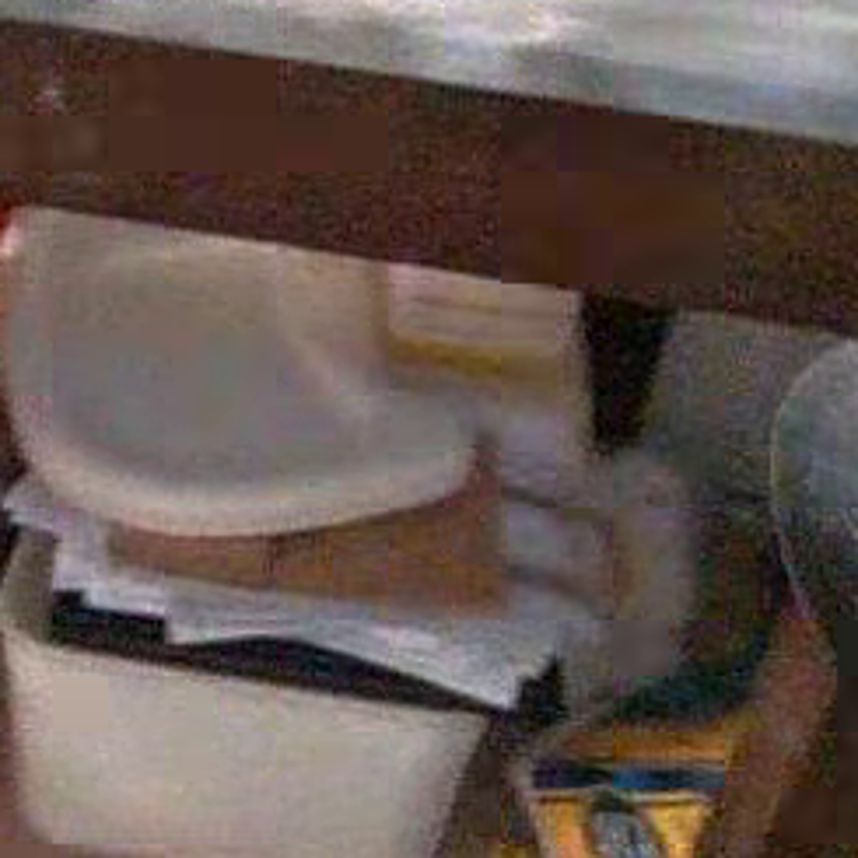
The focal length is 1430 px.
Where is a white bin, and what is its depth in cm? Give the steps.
Pixel: (288, 786)
Edges: (7, 672), (435, 847)
Span in the image = sqrt((435 - 7)^2 + (847 - 672)^2) = 462 px
Actual span: about 31.7 cm
Distance = focal length * actual span / span in the image = 1430 * 31.7 / 462 = 98.1 cm
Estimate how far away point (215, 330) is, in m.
1.057
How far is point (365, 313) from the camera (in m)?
1.087
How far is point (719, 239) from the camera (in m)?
0.472
